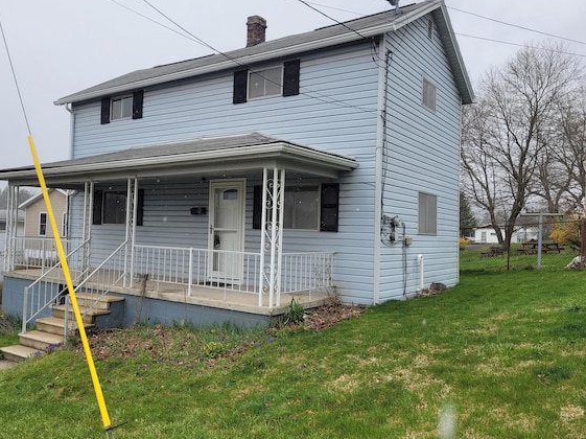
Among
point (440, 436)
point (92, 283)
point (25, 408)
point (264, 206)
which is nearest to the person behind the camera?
point (440, 436)

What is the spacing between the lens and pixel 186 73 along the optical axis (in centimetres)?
1162

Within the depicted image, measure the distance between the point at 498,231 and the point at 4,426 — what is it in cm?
2930

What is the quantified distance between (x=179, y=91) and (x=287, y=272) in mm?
5835

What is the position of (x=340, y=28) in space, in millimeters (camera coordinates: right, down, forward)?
(1084, -4416, 10918)

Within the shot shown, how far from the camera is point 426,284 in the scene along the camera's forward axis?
1120 centimetres

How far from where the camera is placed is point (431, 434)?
3.61m

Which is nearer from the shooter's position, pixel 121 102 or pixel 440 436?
pixel 440 436

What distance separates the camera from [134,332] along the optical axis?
26.6 ft

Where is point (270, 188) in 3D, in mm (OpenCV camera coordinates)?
(-463, -616, 9361)

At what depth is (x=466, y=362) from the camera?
17.1 feet

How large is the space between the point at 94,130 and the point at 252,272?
24.5 ft

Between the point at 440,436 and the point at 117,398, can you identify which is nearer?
the point at 440,436

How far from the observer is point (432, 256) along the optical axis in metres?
11.6

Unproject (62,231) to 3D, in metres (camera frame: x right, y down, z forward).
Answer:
(-11.74, 0.61, 23.40)

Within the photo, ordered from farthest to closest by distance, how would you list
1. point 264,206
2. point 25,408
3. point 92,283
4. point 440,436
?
point 92,283, point 264,206, point 25,408, point 440,436

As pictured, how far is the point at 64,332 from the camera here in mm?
7924

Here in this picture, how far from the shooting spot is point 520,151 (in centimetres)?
2831

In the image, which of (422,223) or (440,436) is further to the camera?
(422,223)

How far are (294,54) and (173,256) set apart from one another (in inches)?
223

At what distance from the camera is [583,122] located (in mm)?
26712

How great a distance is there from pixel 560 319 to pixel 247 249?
237 inches

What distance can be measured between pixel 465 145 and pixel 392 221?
75.2 ft
